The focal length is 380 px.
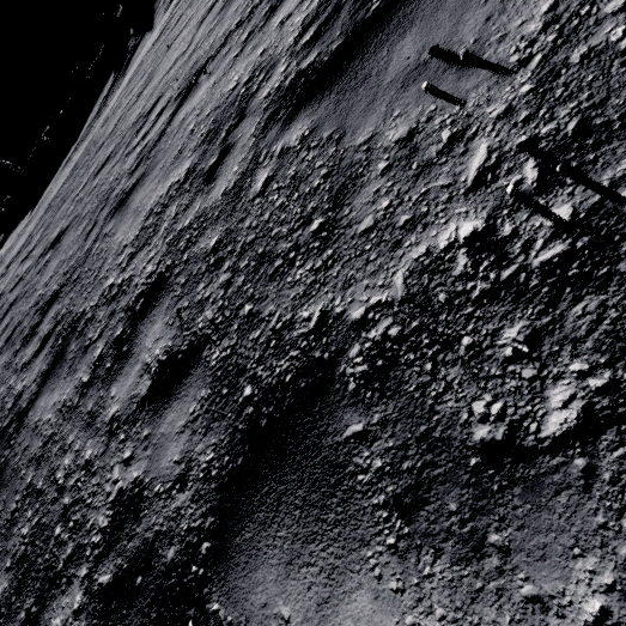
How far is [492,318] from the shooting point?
4.09ft

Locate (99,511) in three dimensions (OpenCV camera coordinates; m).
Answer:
(-1.39, 1.30, 2.52)

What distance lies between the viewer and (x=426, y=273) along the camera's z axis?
4.92 feet

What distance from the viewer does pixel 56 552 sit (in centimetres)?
271

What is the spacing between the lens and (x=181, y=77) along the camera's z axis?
679cm

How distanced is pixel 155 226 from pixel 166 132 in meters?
2.32

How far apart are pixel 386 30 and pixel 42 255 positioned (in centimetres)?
978

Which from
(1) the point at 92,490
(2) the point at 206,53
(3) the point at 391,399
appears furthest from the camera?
(2) the point at 206,53

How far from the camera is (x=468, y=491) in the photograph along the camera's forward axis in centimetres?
110

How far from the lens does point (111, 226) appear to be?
18.3 ft

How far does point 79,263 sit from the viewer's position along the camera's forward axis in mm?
6101

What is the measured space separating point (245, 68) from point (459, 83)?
3173 mm

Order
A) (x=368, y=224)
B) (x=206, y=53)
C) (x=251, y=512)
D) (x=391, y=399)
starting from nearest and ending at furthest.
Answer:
1. (x=391, y=399)
2. (x=251, y=512)
3. (x=368, y=224)
4. (x=206, y=53)

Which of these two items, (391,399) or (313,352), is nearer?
(391,399)

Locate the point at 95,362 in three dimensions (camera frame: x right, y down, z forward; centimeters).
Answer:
(-204, 47, 366)

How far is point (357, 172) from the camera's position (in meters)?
2.04

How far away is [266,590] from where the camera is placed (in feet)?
4.73

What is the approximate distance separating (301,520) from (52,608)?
2197mm

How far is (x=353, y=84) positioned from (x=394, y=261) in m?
1.44

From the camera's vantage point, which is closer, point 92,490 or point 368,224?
point 368,224

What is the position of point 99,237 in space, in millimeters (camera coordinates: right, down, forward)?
(-3178, -1119, 5859)

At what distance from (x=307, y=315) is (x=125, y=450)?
5.57ft

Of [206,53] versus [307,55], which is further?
[206,53]
